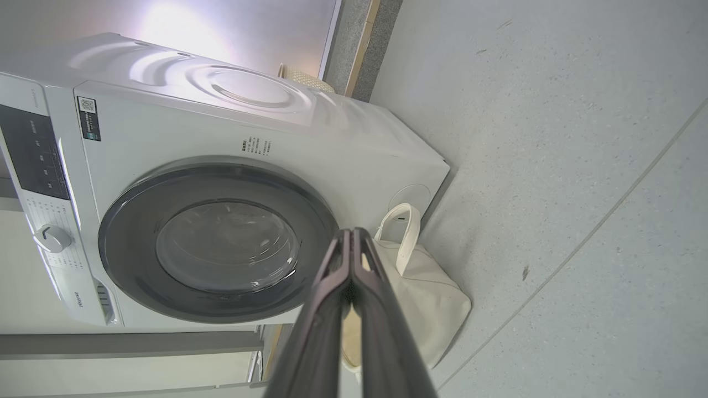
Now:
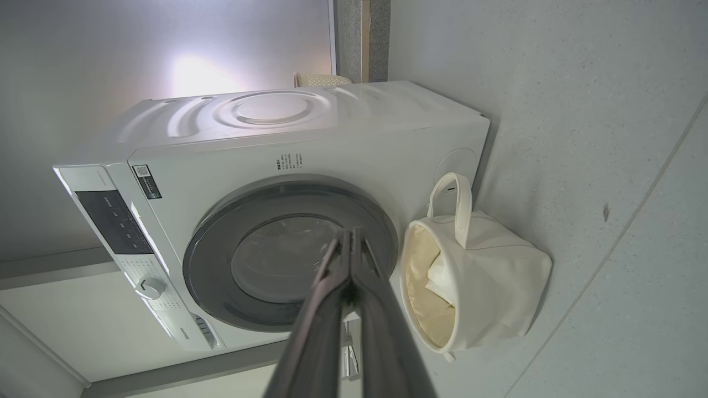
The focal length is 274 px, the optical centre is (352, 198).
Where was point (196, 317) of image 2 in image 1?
[98, 284]
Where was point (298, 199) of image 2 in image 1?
[253, 187]
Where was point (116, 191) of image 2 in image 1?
[47, 118]
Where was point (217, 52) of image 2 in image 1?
[207, 15]
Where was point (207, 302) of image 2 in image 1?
[116, 271]
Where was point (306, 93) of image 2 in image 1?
[289, 86]
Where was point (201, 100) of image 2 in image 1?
[176, 55]
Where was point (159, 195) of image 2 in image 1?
[98, 138]
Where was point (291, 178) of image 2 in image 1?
[252, 164]
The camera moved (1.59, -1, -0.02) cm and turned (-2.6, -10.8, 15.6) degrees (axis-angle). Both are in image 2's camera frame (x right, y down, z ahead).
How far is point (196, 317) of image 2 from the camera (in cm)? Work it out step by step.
Match in image 1: (98, 284)
Lens distortion: too large to triangulate
Depth by eye: about 67.2 cm
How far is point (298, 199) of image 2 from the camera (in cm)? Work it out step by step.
Match in image 1: (253, 187)
Lens distortion: small
Corrected for the turn = (253, 187) rotated by (2.6, 10.8, -15.6) degrees = (307, 194)
Parallax in x = 307 - 298 = 9 px, too small to triangulate
Depth by eye: about 52.7 cm
